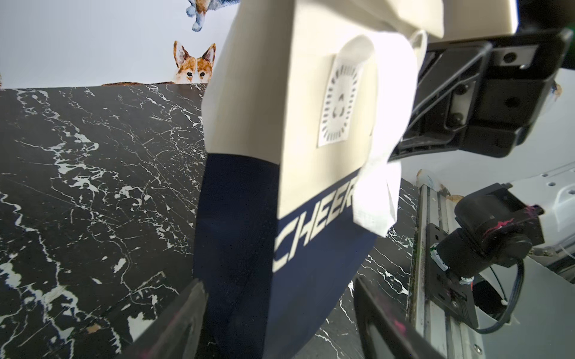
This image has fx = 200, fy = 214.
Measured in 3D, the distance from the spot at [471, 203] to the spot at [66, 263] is fifty-two centimetres.
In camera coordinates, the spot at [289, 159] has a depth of seven centimetres.
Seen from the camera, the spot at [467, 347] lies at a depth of twenty-seven centimetres.
